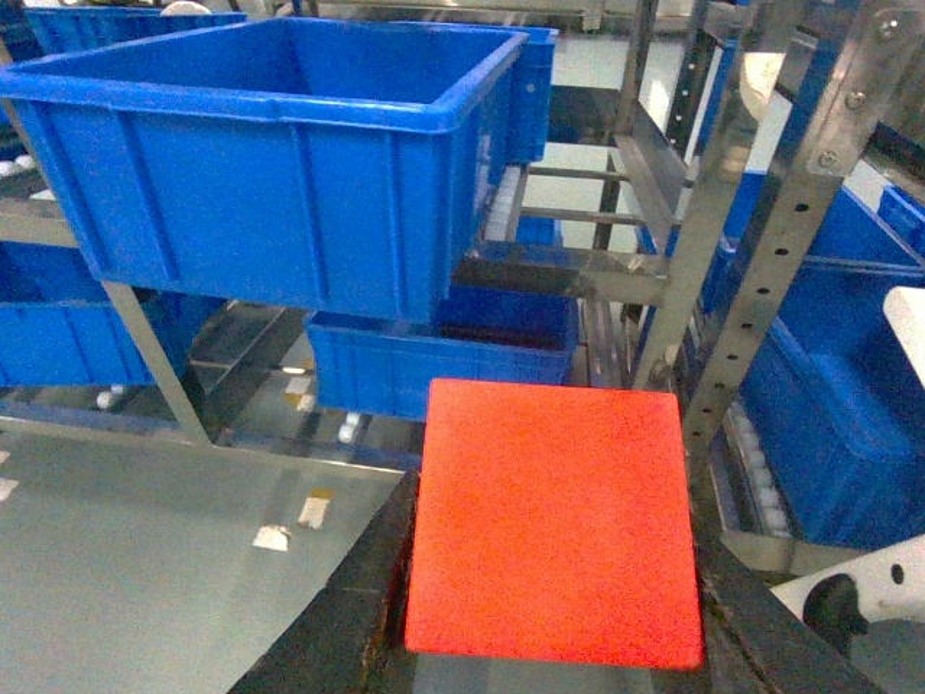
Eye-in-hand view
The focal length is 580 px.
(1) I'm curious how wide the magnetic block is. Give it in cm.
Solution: ~3.6 centimeters
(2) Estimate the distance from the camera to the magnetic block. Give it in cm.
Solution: ~7.5 centimeters
